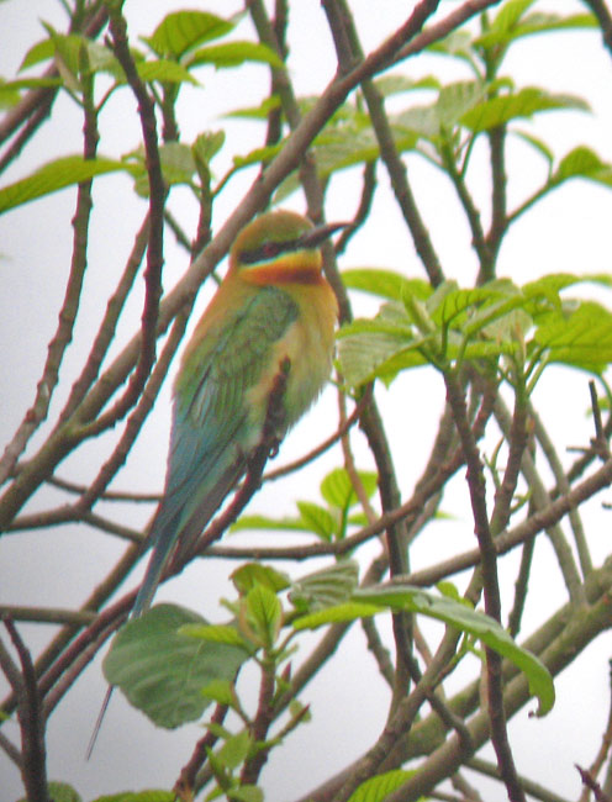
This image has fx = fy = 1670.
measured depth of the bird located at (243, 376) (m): 0.680
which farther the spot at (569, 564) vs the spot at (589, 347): spot at (569, 564)
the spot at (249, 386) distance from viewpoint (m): 0.680
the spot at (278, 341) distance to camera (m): 0.688
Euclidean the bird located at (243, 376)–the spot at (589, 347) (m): 0.248
